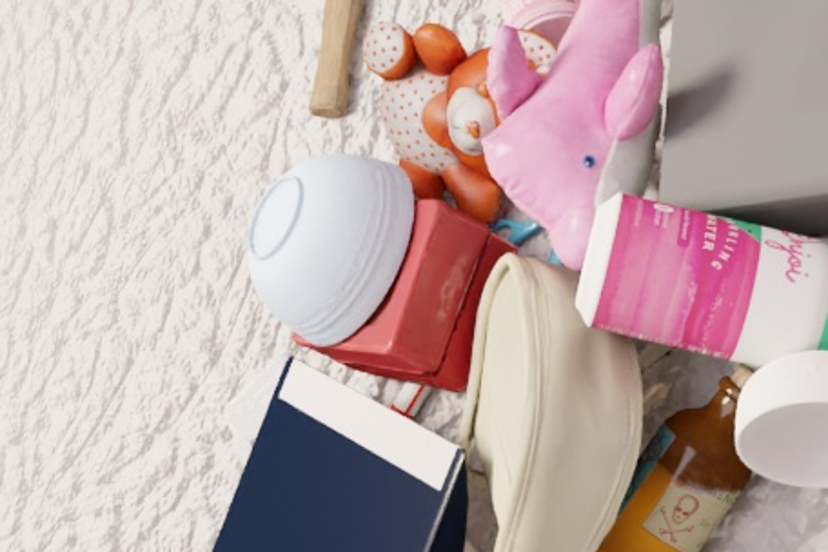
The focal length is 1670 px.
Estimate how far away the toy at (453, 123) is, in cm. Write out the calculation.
Edge pixels: (457, 36), (457, 209)
Physical span: about 13.2 cm
Span in the image = 209 - 36 = 173 px
Depth = focal length * physical span / span in the image = 1670 * 13.2 / 173 = 127.4 cm
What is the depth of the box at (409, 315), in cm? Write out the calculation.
Edge pixels: (439, 200), (376, 376)
Physical span: about 14.1 cm
Span in the image = sqrt((439 - 376)^2 + (376 - 200)^2) = 187 px
Depth = focal length * physical span / span in the image = 1670 * 14.1 / 187 = 125.9 cm
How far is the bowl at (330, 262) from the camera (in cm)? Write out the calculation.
Edge pixels: (330, 154), (330, 345)
Physical span: about 14.2 cm
Span in the image = 345 - 154 = 191 px
Depth = focal length * physical span / span in the image = 1670 * 14.2 / 191 = 124.2 cm
